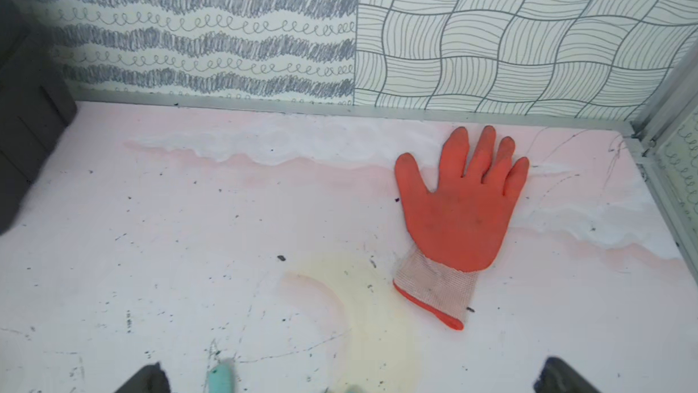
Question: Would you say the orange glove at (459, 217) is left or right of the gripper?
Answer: Right.

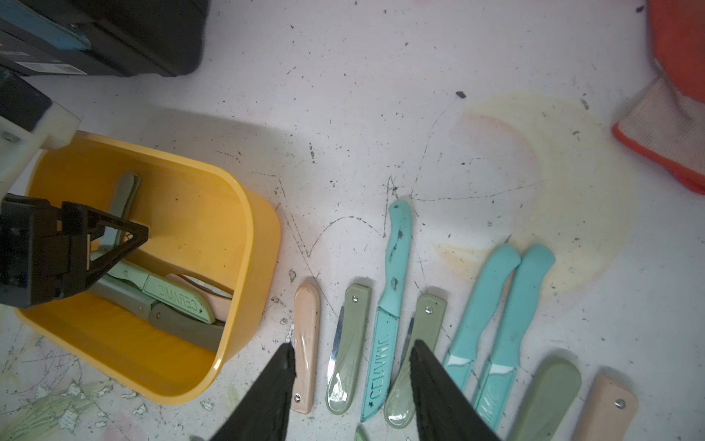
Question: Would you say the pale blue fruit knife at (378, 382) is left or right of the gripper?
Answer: Right.

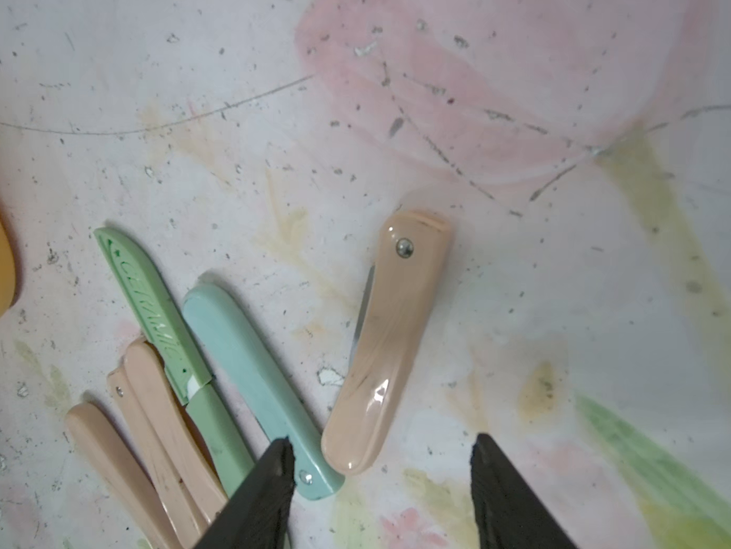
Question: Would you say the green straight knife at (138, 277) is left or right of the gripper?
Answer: Left.

